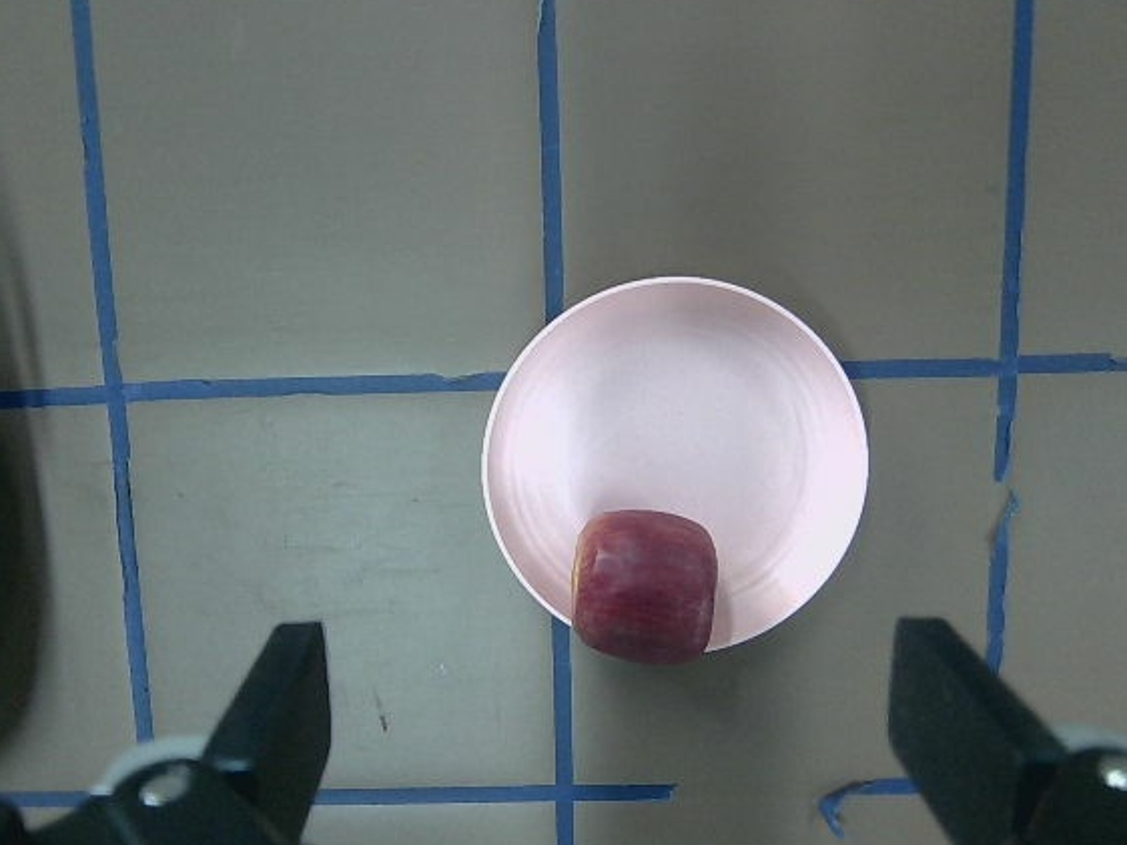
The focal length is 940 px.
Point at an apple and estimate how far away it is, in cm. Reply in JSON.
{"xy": [644, 585], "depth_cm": 43.8}
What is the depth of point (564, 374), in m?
0.487
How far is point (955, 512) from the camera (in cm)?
50.5
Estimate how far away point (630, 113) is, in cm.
47.6
